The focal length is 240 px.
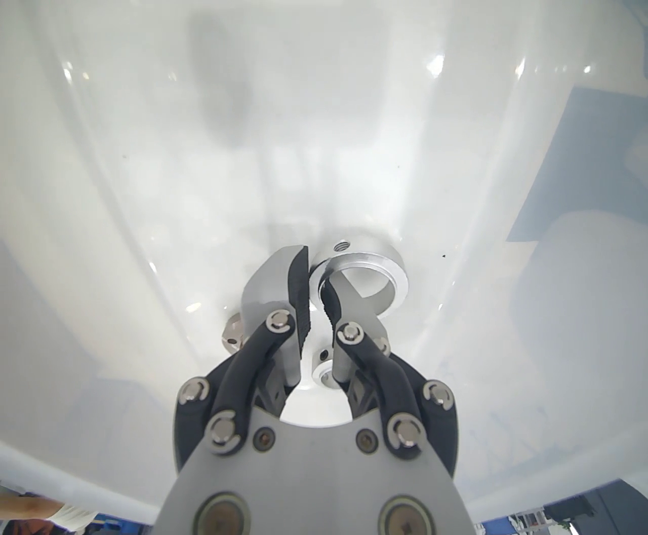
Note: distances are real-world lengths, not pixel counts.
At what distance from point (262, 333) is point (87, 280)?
0.460 feet

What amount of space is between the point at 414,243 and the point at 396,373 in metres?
0.073

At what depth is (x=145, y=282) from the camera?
0.146 m

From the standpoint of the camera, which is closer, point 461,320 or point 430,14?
point 430,14

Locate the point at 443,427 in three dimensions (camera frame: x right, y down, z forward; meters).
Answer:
(0.035, 0.042, 0.063)

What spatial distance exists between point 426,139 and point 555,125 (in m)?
0.054

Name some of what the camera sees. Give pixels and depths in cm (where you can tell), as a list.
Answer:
- metal ring (374, 256)
- nut (230, 331): 16.0 cm

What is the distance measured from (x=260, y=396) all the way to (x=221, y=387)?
0.041 ft

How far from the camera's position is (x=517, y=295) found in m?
0.148

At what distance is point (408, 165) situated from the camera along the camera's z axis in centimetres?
10.2

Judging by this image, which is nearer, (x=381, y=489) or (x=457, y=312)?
(x=381, y=489)

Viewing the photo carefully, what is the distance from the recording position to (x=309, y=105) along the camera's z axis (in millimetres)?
89

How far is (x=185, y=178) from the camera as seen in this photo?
0.349 ft

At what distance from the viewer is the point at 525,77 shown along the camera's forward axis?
8.1 centimetres

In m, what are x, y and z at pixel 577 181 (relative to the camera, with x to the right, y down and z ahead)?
(0.122, -0.042, 0.103)

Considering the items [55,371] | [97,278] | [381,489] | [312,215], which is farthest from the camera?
[55,371]

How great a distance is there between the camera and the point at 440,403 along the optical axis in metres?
0.069

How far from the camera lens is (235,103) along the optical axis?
89 millimetres
